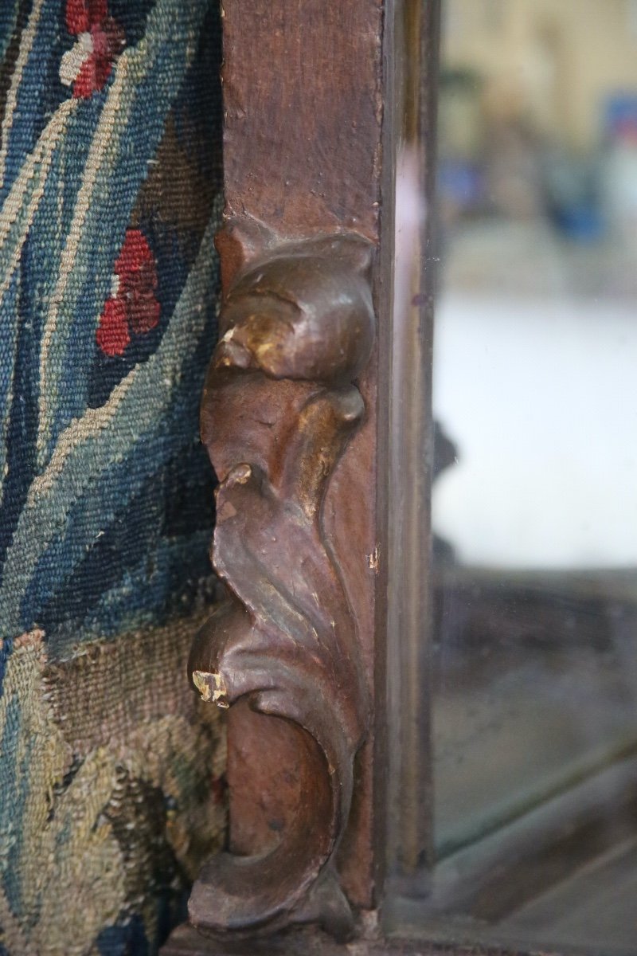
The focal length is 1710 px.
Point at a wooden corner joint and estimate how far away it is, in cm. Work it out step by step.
Pixel: (285, 562)
Endpoints: (280, 926), (295, 242)
Size in pixels = sqrt((295 - 280)^2 + (926 - 242)^2) = 684 px
Actual size: about 20.0 cm
Distance from the camera = focal length * actual size / size in pixels = 1710 * 20.0 / 684 = 50.0 cm
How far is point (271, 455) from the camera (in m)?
0.503
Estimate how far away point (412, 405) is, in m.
0.548
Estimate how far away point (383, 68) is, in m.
0.493
